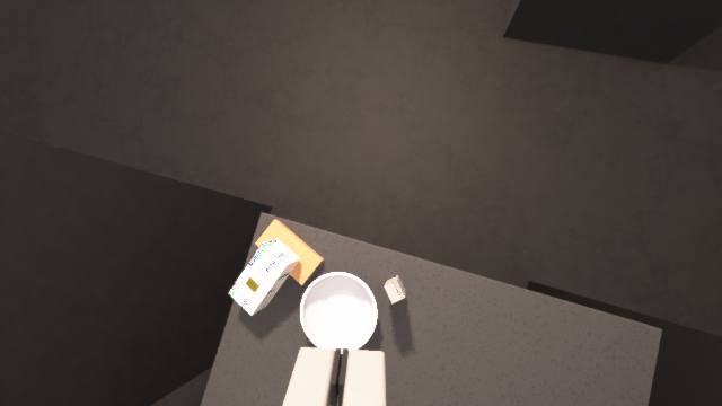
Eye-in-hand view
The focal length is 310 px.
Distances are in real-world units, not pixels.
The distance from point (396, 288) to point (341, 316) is 10 cm.
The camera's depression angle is 79 degrees.
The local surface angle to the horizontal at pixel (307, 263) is 0 degrees.
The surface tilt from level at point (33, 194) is 90 degrees.
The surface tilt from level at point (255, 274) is 12 degrees.
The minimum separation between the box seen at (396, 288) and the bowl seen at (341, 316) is 2 cm.
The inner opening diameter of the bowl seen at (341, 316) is 9 cm.
